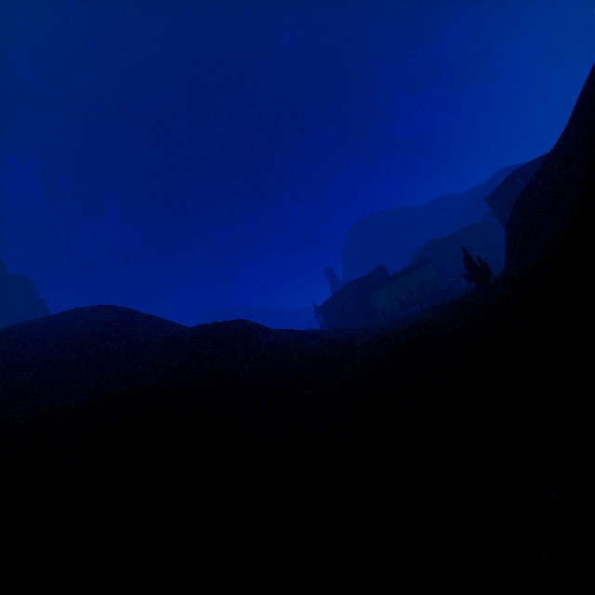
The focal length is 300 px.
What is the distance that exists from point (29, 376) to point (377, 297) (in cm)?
5285

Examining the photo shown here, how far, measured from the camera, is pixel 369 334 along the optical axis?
137ft

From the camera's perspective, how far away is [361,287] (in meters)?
65.2

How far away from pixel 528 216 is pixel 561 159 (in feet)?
12.5

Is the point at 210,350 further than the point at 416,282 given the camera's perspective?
No

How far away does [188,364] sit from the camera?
24312 millimetres

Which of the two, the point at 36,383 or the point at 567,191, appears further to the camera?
the point at 36,383

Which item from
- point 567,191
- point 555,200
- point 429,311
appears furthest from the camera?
point 429,311

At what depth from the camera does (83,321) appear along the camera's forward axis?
3803 centimetres

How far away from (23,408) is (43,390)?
3.22 metres

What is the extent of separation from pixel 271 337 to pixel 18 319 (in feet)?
243

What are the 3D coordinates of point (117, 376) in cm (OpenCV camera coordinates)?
(-1438, 628, 2378)

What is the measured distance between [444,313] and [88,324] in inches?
1521

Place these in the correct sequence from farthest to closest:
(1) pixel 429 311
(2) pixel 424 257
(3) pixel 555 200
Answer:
(2) pixel 424 257 > (1) pixel 429 311 > (3) pixel 555 200

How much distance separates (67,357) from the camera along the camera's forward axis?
26.4 metres

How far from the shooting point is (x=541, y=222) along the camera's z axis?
18609 millimetres

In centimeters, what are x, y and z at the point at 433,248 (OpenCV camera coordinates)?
(3245, -1163, 7088)

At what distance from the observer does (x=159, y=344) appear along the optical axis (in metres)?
29.6

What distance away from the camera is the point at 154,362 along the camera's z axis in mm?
25297

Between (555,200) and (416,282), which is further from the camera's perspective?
(416,282)

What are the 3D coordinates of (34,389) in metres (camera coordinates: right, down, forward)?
(-18.22, 6.35, 20.64)

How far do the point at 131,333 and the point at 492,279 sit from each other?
146ft

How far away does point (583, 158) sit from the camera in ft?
48.9
